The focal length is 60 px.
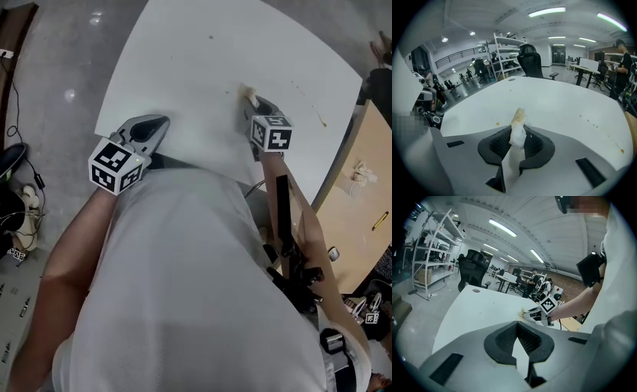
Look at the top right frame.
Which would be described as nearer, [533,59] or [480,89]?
[533,59]

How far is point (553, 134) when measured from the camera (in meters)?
0.105

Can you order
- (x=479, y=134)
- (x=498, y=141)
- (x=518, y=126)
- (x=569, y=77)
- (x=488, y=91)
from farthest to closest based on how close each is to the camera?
1. (x=569, y=77)
2. (x=488, y=91)
3. (x=479, y=134)
4. (x=518, y=126)
5. (x=498, y=141)

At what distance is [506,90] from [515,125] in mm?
219

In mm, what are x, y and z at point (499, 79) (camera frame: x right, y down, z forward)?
(-721, -779, 2296)

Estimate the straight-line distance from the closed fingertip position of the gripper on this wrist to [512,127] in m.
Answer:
0.009

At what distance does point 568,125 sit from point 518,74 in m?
3.342

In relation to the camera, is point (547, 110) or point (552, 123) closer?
point (552, 123)

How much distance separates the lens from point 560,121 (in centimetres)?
11.1

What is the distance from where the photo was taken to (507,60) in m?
1.905

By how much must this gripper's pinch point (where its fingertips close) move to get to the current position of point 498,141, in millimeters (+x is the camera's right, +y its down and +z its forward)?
(-17, 4, -42)

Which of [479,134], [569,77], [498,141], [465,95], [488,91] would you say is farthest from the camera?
[569,77]

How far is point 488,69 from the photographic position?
288.9 centimetres

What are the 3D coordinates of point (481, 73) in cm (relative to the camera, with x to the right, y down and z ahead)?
(-187.9, -128.1, 267.5)

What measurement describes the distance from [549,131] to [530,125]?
0.046m

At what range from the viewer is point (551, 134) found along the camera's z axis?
0.104 meters

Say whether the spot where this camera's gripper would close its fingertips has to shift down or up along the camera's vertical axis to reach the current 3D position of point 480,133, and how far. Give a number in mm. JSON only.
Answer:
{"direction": "down", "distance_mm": 44}

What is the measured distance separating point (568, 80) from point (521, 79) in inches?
115.03

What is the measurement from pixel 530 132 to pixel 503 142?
0.145 ft

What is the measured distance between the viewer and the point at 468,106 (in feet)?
0.742

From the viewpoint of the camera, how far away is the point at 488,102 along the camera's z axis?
0.746ft

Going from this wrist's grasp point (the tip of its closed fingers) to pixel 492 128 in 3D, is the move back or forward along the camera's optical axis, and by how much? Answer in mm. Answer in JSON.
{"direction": "forward", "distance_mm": 22}

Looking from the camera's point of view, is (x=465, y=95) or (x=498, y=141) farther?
(x=465, y=95)

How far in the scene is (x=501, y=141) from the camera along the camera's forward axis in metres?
0.069

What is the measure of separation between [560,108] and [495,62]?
2414mm

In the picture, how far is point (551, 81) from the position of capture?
11.62 inches

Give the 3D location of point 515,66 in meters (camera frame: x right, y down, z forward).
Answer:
(-0.096, -1.482, 2.578)
